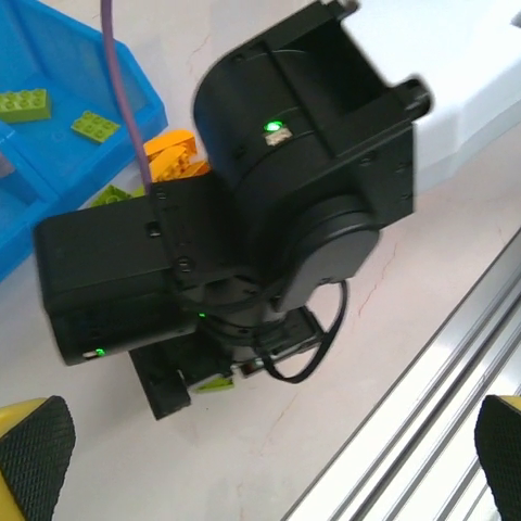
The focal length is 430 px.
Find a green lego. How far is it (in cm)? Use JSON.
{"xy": [27, 105], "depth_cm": 50.6}
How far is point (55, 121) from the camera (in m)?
0.522
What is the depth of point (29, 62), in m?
0.541
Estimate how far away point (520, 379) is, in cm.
39.0
